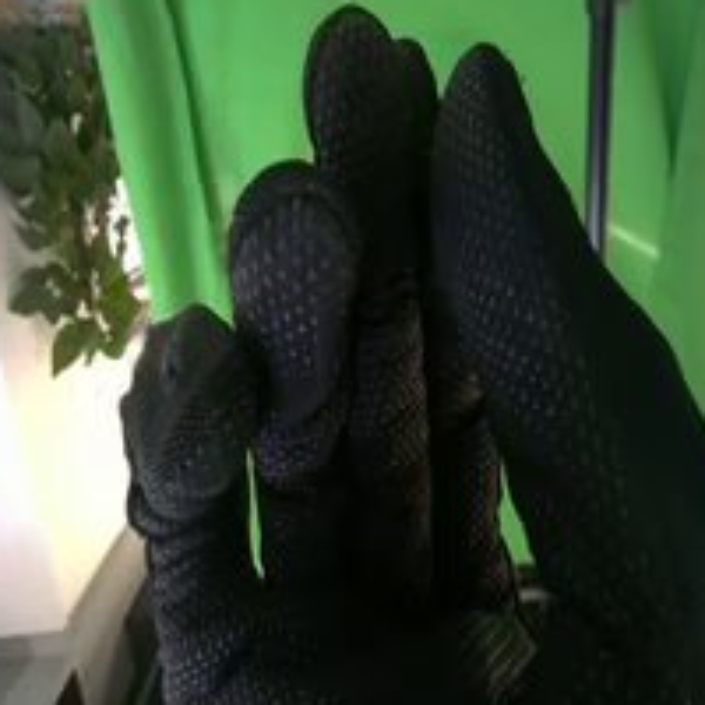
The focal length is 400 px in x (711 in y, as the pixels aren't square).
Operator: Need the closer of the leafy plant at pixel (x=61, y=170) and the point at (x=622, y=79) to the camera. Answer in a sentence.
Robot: Of the point at (x=622, y=79) and the leafy plant at pixel (x=61, y=170), the one nearer the lens is the point at (x=622, y=79).
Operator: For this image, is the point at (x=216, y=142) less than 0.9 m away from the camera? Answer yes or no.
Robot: no
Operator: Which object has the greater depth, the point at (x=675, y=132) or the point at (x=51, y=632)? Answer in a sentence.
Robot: For the point at (x=675, y=132) versus the point at (x=51, y=632), the deeper object is the point at (x=51, y=632).
